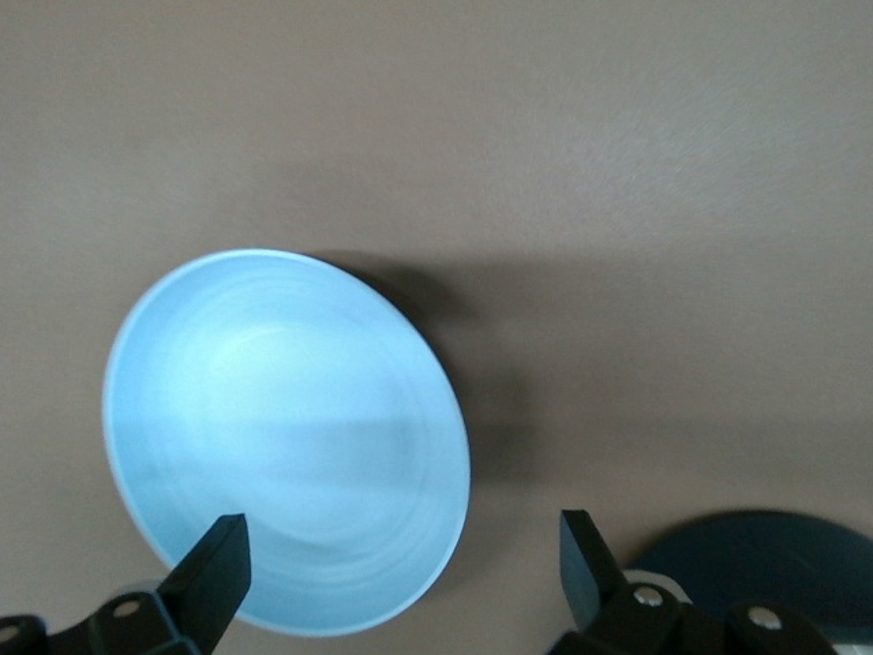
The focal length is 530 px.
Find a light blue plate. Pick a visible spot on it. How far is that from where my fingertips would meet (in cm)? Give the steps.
Where the fingertips would meet: pixel (405, 521), depth ≈ 16.4 cm
Light blue plate: pixel (274, 395), depth ≈ 28.1 cm
Ahead = object depth − fingertip depth = 28.1 − 16.4 = 11.7 cm
Right of the fingertips ≈ -7.7 cm
Down from the fingertips ≈ -2.5 cm
Distance = √(ahead² + right² + down²) = √(11.7² + (-7.7)² + (-2.5)²) = 14.2 cm
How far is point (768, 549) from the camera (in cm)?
23.4
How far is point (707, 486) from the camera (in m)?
0.245
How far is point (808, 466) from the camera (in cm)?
23.4
